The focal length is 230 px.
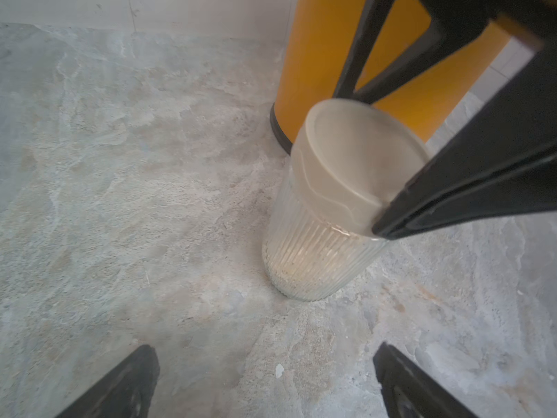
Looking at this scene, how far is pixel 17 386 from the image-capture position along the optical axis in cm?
13.6

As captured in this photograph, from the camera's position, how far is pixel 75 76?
0.320 metres

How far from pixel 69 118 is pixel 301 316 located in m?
0.338

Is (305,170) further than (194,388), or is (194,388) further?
(194,388)

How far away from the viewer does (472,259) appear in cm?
28.2

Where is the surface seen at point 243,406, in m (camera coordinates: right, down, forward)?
(-0.024, 0.129, 0.156)

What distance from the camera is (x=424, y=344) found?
210mm

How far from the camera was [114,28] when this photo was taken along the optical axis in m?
0.432

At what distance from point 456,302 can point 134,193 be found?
1.132ft

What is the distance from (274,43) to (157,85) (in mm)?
293

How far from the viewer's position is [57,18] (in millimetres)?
397

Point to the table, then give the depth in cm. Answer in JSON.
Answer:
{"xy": [88, 217], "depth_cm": 20.9}

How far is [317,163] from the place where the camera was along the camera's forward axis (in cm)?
11.5

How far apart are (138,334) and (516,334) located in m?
0.349

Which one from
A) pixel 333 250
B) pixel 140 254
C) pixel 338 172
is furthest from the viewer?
pixel 140 254

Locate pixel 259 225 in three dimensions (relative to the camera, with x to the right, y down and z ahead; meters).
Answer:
(-0.020, 0.017, 0.243)

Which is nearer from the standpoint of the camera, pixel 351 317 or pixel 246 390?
pixel 246 390

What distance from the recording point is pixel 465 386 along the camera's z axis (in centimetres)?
19.7
